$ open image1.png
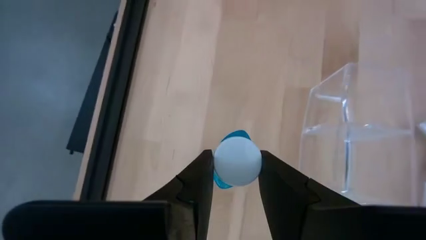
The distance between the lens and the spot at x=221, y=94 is 269 mm.
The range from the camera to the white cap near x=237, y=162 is 97 mm.
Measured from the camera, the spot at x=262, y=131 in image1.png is 263 mm away.
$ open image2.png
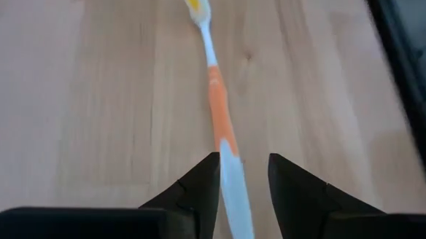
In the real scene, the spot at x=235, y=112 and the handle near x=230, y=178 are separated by 43 mm, point to point.
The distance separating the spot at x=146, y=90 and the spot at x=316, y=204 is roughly 116 mm.
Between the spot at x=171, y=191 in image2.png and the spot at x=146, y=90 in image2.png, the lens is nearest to the spot at x=171, y=191 in image2.png.
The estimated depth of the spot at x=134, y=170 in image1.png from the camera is 251 mm.
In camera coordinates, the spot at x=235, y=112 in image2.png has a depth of 151 mm.
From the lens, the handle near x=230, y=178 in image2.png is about 132 mm away.
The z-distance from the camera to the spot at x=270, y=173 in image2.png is 98 mm.
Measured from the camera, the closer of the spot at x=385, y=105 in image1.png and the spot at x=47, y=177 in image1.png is the spot at x=385, y=105 in image1.png.
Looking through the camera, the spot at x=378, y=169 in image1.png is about 259 mm away.
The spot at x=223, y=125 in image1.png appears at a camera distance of 263 mm.
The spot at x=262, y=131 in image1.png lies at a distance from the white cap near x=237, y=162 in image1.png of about 173 mm.
